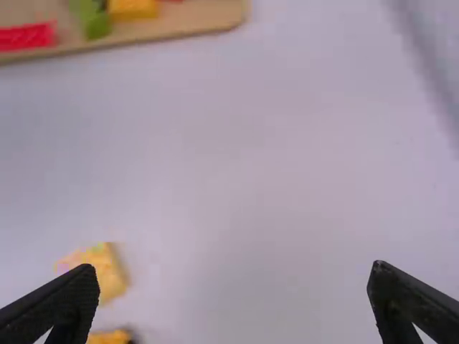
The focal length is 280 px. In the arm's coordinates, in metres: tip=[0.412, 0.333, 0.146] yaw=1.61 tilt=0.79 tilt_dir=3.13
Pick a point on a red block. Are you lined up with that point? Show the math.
Red block: pixel (31, 36)
Going straight down, the gripper lands at: (223, 274)
Offset right in the image ≈ -0.224 m
Offset up in the image ≈ 0.263 m
Image right, in the arm's axes = (cos(yaw), sin(yaw)) = (cos(1.61), sin(1.61)) = (-0.039, 0.999)
Image up, in the arm's axes = (-sin(yaw), cos(yaw)) = (-0.999, -0.039)
Move = offset right × image right + offset up × image up = -0.224 × (-0.039, 0.999) + 0.263 × (-0.999, -0.039) = (-0.254, -0.234) m
Goal = tip + move = (0.412, 0.333) + (-0.254, -0.234) = (0.158, 0.099) m
Distance to move = √((-0.254)² + (-0.234)²) = 0.345 m
Lined up (within 0.02 m)? 0.345 ≥ 0.02, so no
